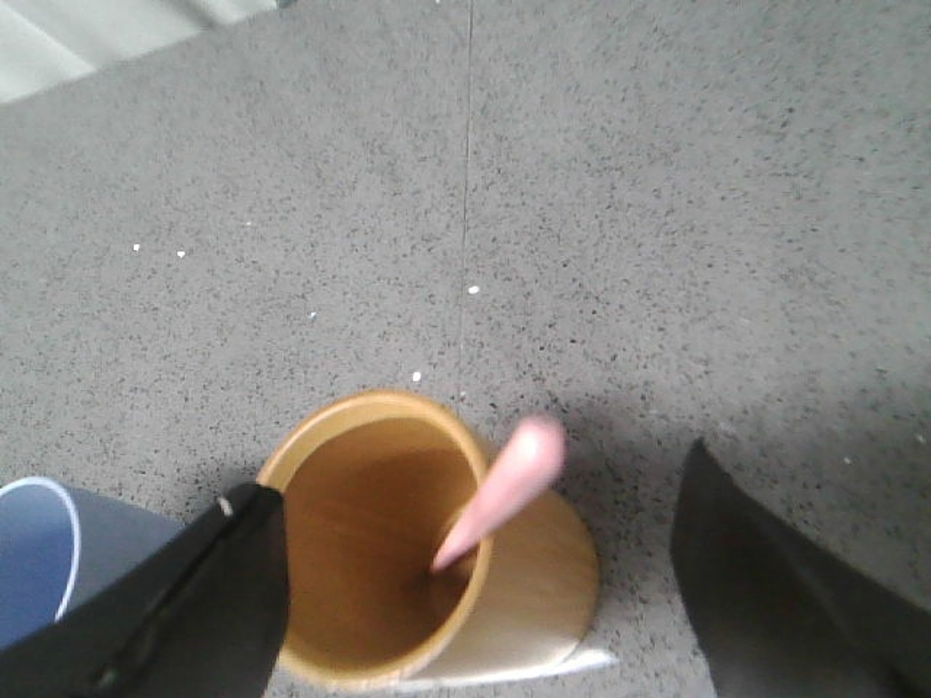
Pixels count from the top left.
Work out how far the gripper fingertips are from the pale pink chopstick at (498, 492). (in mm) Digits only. 20
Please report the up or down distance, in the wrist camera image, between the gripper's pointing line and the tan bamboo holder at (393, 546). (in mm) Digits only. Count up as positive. -107
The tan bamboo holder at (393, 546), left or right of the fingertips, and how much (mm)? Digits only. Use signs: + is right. -31
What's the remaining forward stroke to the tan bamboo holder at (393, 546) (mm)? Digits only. 136
